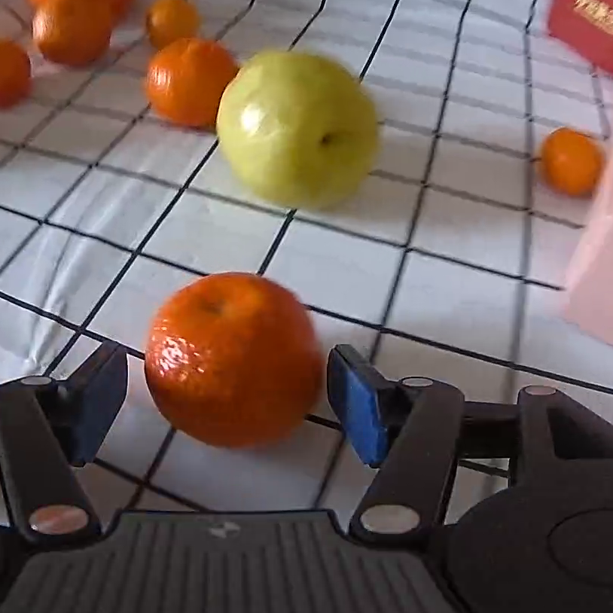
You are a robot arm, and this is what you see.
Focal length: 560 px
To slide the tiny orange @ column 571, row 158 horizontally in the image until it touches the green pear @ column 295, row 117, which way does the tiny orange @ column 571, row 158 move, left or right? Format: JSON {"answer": "left"}
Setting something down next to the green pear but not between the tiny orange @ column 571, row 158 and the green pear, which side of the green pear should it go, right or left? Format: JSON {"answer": "left"}
